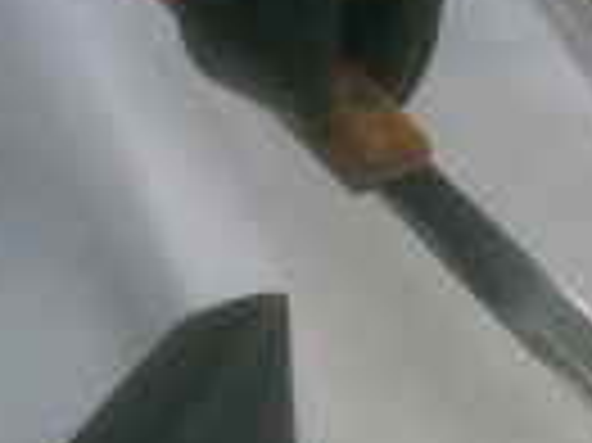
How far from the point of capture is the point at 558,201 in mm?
245

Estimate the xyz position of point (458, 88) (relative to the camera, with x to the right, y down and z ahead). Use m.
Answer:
(0.043, -0.035, 0.260)

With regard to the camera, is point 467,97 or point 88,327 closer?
point 88,327

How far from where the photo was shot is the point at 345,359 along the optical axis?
194mm

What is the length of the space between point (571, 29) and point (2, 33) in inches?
6.51

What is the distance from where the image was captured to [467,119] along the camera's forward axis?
0.25 meters

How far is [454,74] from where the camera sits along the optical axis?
263 millimetres

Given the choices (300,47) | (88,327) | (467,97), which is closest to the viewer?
(300,47)

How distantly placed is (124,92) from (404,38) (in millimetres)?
89

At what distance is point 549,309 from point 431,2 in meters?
0.05

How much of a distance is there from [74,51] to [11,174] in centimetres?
3.7

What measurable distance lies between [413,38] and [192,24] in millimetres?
31

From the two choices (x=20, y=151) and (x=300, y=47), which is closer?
(x=300, y=47)

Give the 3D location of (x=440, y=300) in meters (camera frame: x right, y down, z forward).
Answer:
(0.032, 0.017, 0.211)

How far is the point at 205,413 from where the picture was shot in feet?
0.24

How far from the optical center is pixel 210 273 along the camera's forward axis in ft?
0.65

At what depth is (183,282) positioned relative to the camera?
0.19m

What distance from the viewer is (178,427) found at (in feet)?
0.24

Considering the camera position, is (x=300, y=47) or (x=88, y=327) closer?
(x=300, y=47)

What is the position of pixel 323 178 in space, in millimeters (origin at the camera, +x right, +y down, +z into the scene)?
(7, -9, 223)

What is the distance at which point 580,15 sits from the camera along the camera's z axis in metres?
0.31

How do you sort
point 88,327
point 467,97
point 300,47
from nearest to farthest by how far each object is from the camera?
point 300,47 → point 88,327 → point 467,97

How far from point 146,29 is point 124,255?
0.209 ft
